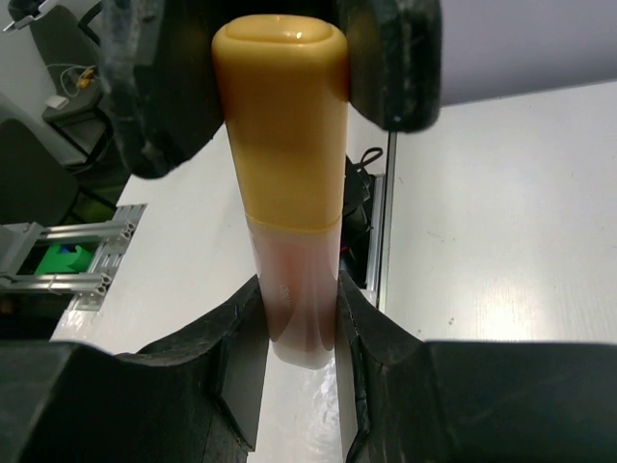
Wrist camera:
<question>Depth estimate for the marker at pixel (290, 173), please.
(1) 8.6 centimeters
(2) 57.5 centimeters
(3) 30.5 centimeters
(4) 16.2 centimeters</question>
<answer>(1)</answer>
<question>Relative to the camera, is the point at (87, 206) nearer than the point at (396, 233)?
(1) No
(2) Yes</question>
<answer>(1)</answer>
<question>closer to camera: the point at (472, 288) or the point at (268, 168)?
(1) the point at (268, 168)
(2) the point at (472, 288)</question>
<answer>(1)</answer>
